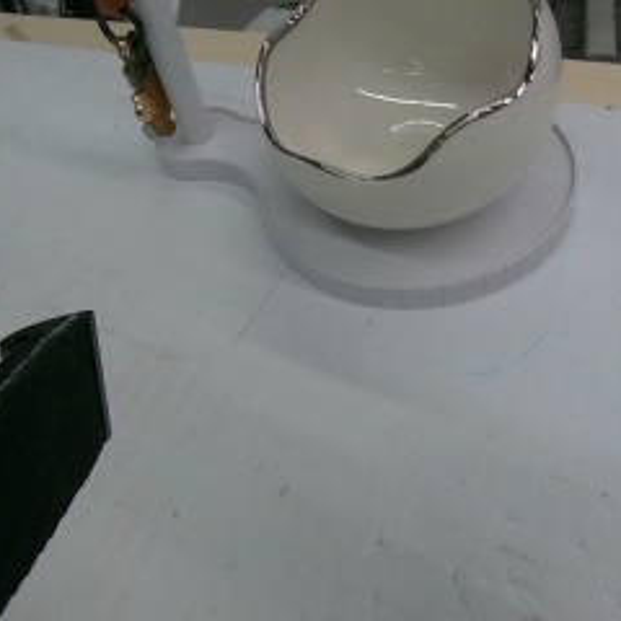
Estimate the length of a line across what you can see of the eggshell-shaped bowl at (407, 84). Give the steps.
Actual span ≈ 12.6 cm
Edge pixels: (260, 115), (552, 115)
Apparent span = 552 - 260 = 292 px
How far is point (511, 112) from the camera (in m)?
0.21
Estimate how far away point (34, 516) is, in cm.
7.1
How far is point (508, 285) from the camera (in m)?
0.27
